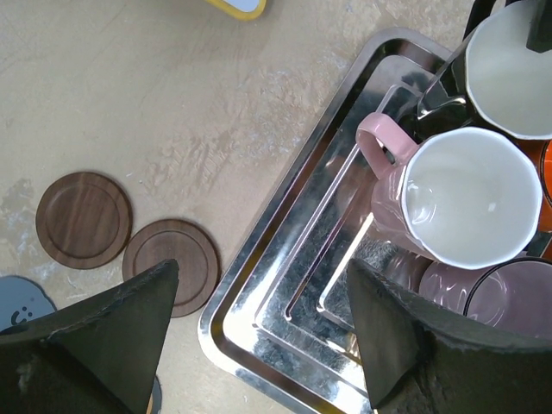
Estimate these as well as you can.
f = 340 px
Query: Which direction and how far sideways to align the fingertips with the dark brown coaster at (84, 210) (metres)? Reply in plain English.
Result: Lining my fingers up with the dark brown coaster at (84, 210) takes a sideways move of 0.17 metres left.
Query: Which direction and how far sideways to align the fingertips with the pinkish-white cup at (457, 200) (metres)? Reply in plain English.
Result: Lining my fingers up with the pinkish-white cup at (457, 200) takes a sideways move of 0.13 metres right.
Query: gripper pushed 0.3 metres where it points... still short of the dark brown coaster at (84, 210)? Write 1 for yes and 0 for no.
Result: 0
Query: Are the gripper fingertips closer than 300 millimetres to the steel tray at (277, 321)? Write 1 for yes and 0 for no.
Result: 1
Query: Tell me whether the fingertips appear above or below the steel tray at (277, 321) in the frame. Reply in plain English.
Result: The fingertips appear above the steel tray at (277, 321) in the frame.
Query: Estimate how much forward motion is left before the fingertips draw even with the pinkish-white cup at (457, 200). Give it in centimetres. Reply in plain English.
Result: Measured along the approach axis, the fingertips are short of the pinkish-white cup at (457, 200) by 8 centimetres.
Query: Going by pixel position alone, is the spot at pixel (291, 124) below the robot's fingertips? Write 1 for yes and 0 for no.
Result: 0.
